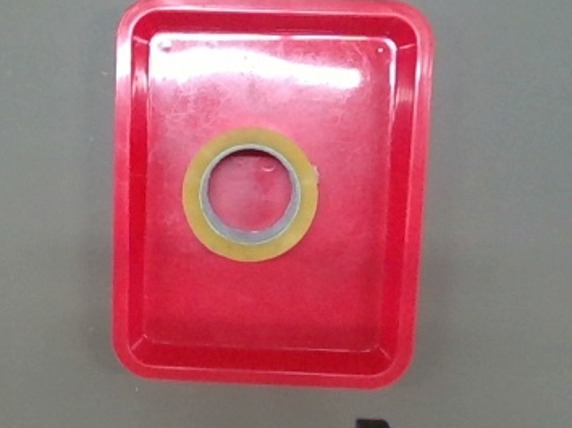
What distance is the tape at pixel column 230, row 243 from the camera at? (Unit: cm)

55 cm.

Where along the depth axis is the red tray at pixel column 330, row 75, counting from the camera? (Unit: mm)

548 mm.

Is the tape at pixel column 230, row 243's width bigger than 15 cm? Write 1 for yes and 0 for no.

0

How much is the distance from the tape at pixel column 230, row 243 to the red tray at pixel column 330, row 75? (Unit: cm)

17 cm.

